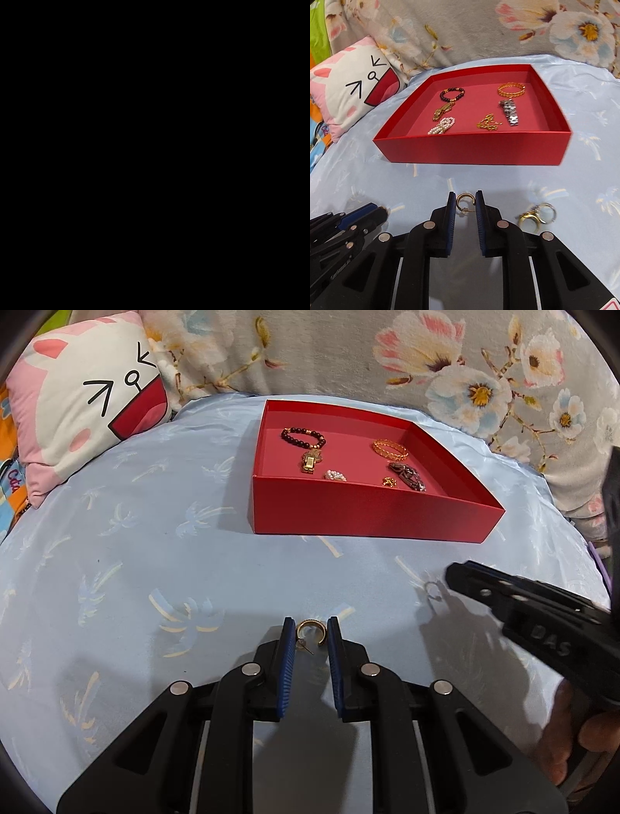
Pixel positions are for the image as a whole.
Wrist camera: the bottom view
[request] Distance of point (168, 567) from the lens? Tell me briefly.
[reply] Depth: 14.1 cm.
[request] Distance of point (188, 696) from the lens? Tell me briefly.
[reply] Depth: 6.2 cm.
[request] Distance of point (479, 675) from the lens? Tell me briefly.
[reply] Depth: 11.9 cm.
[request] Distance of point (348, 702) from the lens? Tell me briefly.
[reply] Depth: 6.7 cm.
